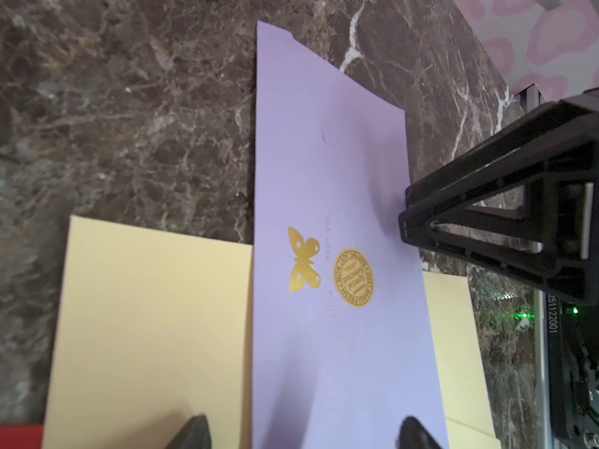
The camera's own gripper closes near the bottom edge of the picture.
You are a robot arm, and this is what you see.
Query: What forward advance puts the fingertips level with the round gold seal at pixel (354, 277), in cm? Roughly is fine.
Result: 7
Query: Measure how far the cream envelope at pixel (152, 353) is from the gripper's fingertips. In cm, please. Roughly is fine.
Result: 5
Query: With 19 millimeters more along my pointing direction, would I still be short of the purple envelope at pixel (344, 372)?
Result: yep
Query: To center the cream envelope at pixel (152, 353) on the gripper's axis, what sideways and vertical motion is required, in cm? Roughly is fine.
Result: left by 4 and up by 2
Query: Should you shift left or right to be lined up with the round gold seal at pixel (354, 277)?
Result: right
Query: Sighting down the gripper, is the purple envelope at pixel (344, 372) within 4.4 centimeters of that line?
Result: yep
